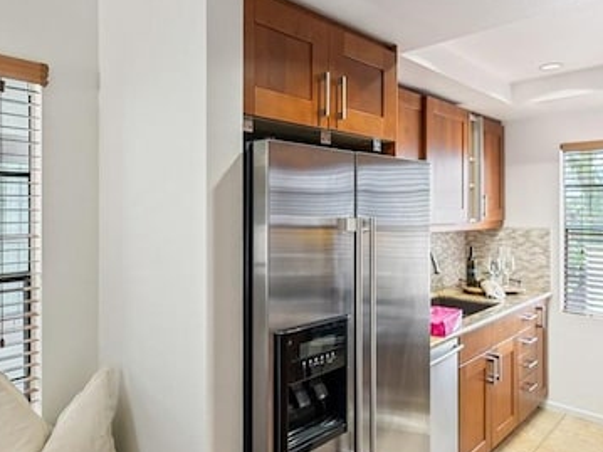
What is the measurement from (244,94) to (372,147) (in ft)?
2.80

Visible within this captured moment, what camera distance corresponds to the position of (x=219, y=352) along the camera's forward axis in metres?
1.36

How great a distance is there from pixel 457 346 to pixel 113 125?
6.76 ft

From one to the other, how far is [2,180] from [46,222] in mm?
186

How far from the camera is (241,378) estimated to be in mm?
1443

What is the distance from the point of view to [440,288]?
13.3ft

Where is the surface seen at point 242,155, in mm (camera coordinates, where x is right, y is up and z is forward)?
(-178, 206, 1456)

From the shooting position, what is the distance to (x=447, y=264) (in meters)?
4.15

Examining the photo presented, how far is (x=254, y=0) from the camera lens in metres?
1.58

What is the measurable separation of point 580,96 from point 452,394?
2.24m

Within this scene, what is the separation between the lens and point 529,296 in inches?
155

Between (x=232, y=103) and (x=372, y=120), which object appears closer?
(x=232, y=103)

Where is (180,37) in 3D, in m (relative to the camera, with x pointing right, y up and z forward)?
(-0.35, 0.53, 1.40)

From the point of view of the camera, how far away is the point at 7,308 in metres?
1.53

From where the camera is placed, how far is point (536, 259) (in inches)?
167

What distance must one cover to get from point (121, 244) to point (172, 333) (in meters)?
0.39

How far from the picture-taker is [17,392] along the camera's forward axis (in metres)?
1.44

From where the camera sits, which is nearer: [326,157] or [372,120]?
[326,157]

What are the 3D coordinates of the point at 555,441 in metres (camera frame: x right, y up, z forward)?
(1.77, -1.52, 3.62)

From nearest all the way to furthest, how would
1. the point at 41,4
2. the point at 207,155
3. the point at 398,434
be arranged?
1. the point at 207,155
2. the point at 41,4
3. the point at 398,434

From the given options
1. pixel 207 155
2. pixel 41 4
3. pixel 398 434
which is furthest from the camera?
pixel 398 434

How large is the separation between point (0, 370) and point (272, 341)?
906 millimetres
